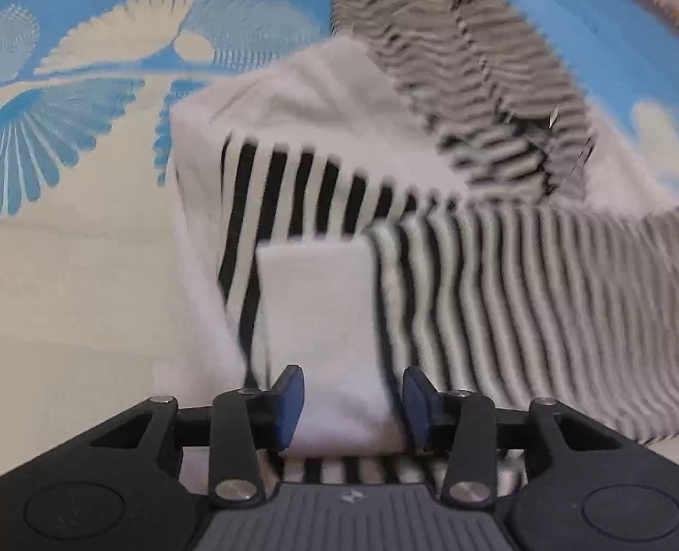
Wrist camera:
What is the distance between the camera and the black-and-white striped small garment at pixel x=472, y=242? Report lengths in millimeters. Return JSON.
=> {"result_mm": 185}
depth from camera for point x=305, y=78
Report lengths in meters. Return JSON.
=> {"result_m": 0.245}
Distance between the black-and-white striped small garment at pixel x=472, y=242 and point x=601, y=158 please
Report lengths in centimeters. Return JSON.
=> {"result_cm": 21.9}
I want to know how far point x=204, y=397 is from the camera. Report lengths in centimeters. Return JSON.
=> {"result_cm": 16.5}
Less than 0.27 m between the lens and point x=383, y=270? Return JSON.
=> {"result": true}
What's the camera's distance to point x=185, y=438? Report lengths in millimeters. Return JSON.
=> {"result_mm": 88}
